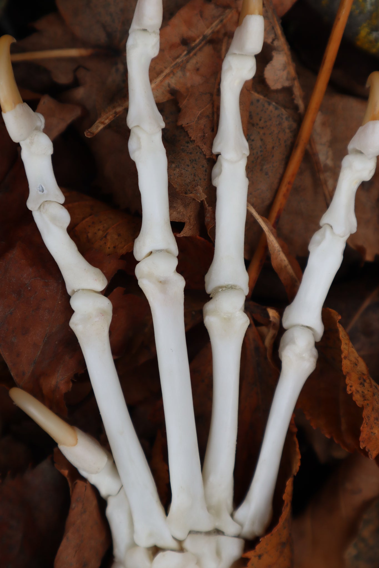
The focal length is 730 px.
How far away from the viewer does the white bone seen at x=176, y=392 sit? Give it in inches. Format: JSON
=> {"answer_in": 6.9}
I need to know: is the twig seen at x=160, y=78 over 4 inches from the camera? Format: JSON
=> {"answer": true}
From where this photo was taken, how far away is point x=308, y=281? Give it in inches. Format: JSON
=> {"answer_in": 7.1}
